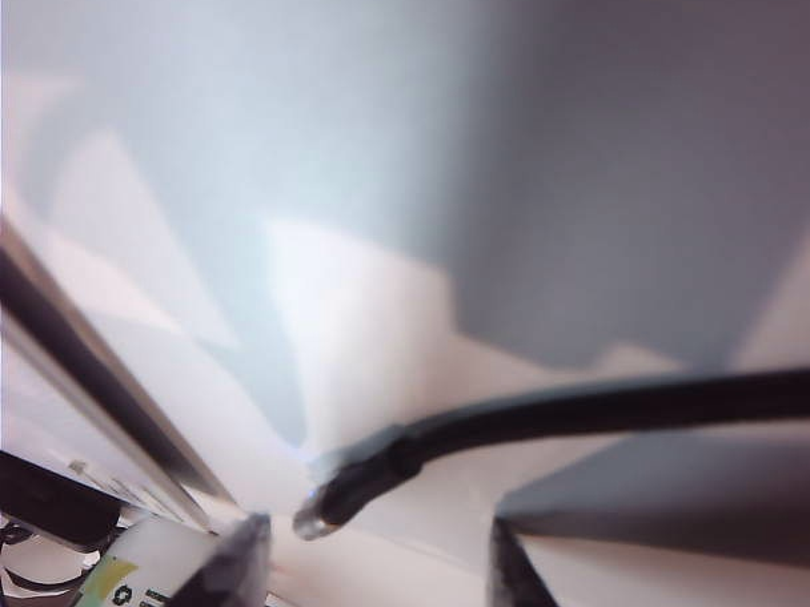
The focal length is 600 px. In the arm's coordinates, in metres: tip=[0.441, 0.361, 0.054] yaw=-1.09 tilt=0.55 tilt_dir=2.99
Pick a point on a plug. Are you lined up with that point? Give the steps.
Plug: at (316, 513)
Spot straight below the gripper: (380, 516)
Offset right in the picture ≈ -0.010 m
Offset up in the picture ≈ -0.003 m
Picture right, in the arm's axes = (cos(yaw), sin(yaw)) = (cos(-1.09), sin(-1.09)) = (0.462, -0.887)
Picture up, in the arm's axes = (-sin(yaw), cos(yaw)) = (0.887, 0.462)
Move = offset right · picture right + offset up · picture up = -0.010 · (0.462, -0.887) + (-0.003) · (0.887, 0.462) = (-0.007, 0.007) m
Target = tip + move = (0.441, 0.361) + (-0.007, 0.007) = (0.434, 0.368) m
Length of the move = √((-0.007)² + 0.007²) = 0.010 m
Lined up (within 0.02 m)? 0.010 < 0.02, so yes
